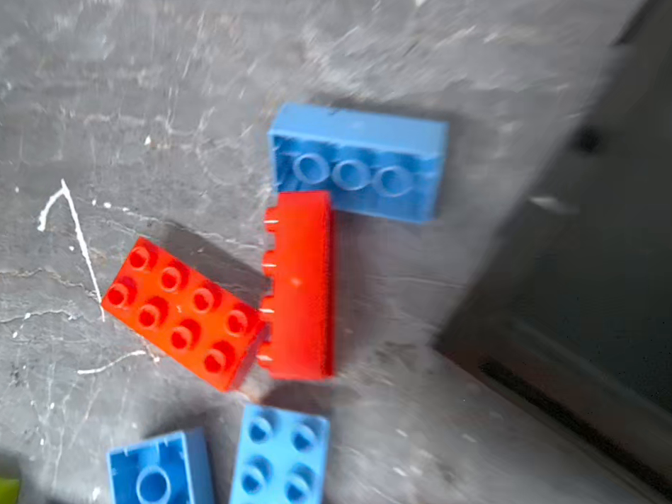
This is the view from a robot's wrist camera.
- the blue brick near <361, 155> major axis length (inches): 2.6
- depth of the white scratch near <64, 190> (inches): 9.1
